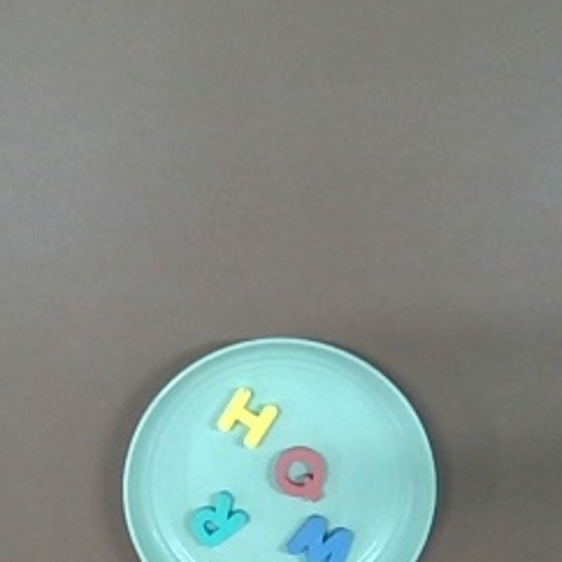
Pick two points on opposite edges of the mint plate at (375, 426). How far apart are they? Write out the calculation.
True span ~ 19.9 cm
Opposite edges: (124, 488), (435, 488)
Apparent span = 435 - 124 = 311 px
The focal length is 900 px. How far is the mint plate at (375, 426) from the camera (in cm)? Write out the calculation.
Distance = focal length * true span / apparent span = 900 * 19.9 / 311 = 57.6 cm
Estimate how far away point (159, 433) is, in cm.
58.3
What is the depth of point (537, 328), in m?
0.585
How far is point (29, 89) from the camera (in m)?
0.561
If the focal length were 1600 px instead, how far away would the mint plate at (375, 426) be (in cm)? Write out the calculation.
Distance = focal length * true span / apparent span = 1600 * 19.9 / 311 = 102.4 cm
